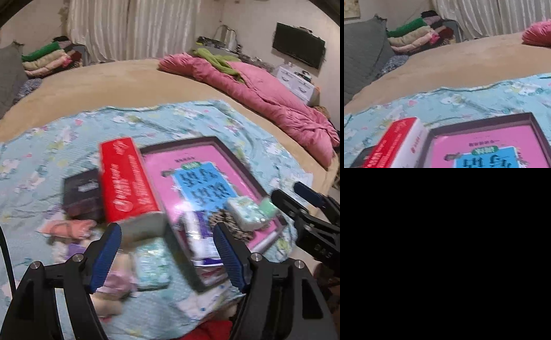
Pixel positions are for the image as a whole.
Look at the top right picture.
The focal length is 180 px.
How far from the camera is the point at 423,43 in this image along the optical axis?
6.383 feet

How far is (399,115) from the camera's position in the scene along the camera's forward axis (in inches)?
23.61

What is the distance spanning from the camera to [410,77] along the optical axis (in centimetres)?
101.5

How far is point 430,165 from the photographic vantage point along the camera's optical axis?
0.314m

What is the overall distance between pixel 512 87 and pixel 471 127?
9.52 inches

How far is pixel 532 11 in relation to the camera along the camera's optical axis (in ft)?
8.275

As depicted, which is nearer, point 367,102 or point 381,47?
point 367,102

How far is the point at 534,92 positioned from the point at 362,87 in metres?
1.194

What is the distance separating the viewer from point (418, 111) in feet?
1.901

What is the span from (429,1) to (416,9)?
228mm

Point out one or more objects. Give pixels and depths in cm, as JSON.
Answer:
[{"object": "pink tray", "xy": [538, 132], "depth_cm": 28.8}, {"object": "red-and-white tissue pack", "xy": [392, 161], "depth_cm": 24.4}]

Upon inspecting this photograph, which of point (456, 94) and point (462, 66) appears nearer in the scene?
point (456, 94)

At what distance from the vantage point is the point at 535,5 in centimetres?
248.3

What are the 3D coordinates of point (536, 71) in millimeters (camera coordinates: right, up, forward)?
(324, 59, 619)

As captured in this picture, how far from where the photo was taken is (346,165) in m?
0.423

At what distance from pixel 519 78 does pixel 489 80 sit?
109 millimetres

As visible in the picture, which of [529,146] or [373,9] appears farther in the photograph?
[373,9]

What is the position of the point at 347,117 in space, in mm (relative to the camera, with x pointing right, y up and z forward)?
(-462, -114, 728)
